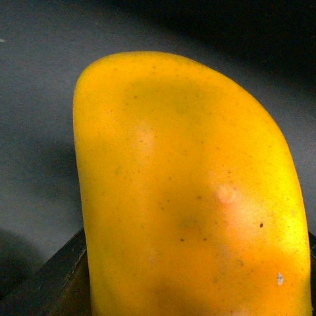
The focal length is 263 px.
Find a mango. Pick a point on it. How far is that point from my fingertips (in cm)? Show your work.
Where the fingertips would meet: at (191, 220), depth: about 10.0 cm
Mango: at (184, 198), depth: about 6.1 cm
Forward = object depth - fingertip depth = 6.1 - 10.0 = -3.9 cm
Right of the fingertips: about -0.5 cm
Down from the fingertips: about -1.4 cm
Distance = sqrt(forward^2 + right^2 + down^2) = sqrt((-3.9)^2 + (-0.5)^2 + (-1.4)^2) = 4.2 cm
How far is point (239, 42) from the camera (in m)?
0.126
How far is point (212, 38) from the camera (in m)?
0.124
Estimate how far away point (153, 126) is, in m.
0.064
